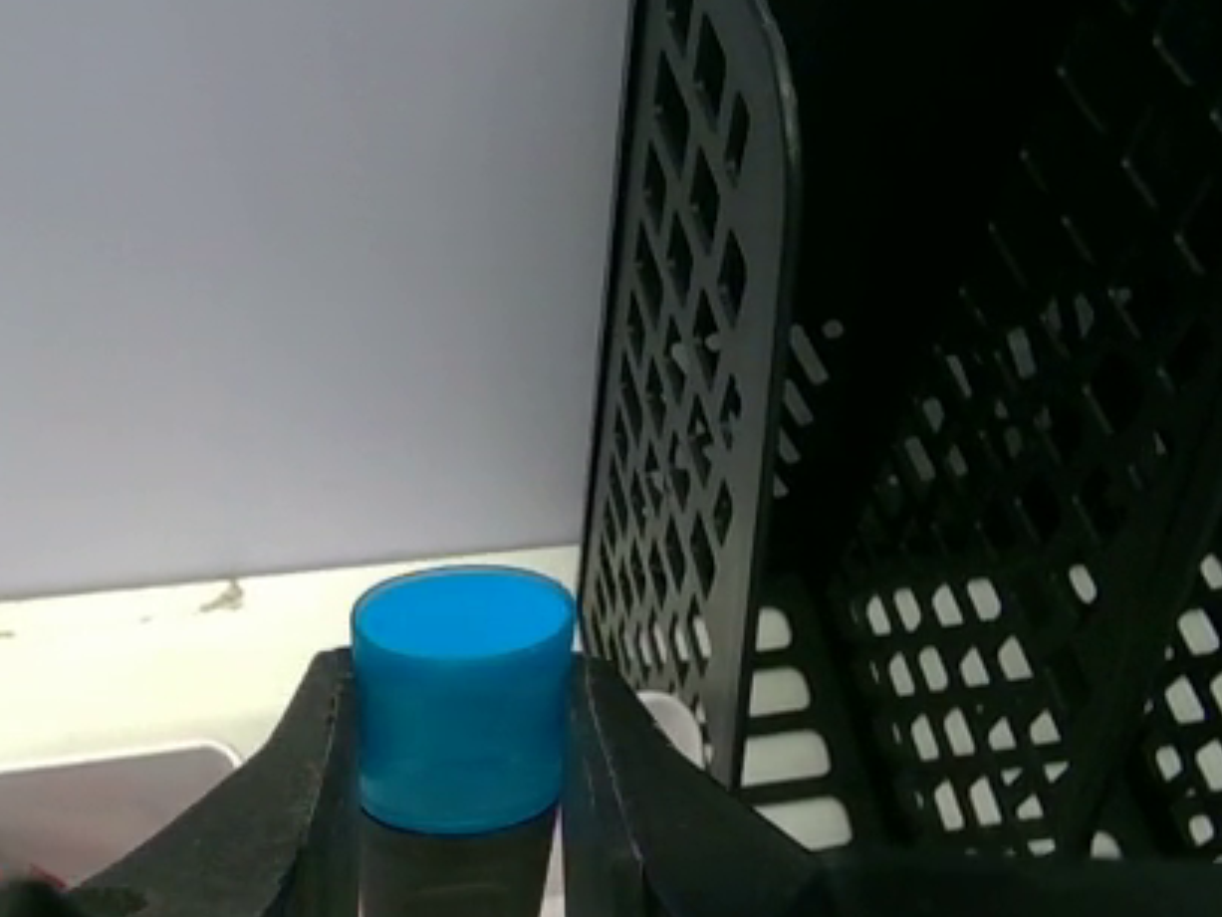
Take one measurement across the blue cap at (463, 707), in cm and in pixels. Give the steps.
Physical size ≈ 3.1 cm
Edges: (463, 569), (463, 831)
Size in pixels = 831 − 569 = 262 px
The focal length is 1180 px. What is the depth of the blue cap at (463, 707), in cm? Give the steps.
Distance from the camera = focal length × physical size / size in pixels = 1180 × 3.1 / 262 = 14.0 cm
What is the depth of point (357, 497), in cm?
40.0
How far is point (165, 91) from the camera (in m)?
0.261
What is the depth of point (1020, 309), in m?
0.264
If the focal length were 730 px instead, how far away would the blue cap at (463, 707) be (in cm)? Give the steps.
Distance from the camera = focal length × physical size / size in pixels = 730 × 3.1 / 262 = 8.6 cm
